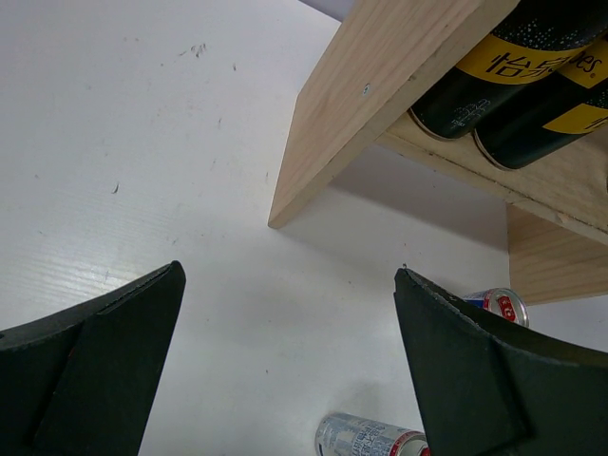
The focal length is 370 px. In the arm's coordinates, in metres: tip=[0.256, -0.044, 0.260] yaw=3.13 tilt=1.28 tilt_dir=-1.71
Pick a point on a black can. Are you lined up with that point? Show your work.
Black can: at (543, 33)
Going straight down, the gripper lands at: (194, 333)
Gap right in the image ≈ 0.106 m
Gap up in the image ≈ 0.119 m
Image right, in the arm's axes = (cos(yaw), sin(yaw)) = (cos(3.13), sin(3.13)) = (-1.000, 0.012)
Image up, in the arm's axes = (-sin(yaw), cos(yaw)) = (-0.012, -1.000)
Move = gap right × image right + gap up × image up = 0.106 × (-1.000, 0.012) + 0.119 × (-0.012, -1.000) = (-0.107, -0.118) m
New position = tip + move = (0.256, -0.044) + (-0.107, -0.118) = (0.149, -0.162) m
Length of the move = √((-0.107)² + (-0.118)²) = 0.159 m
Lined up (within 0.02 m)? 0.159 ≥ 0.02, so no
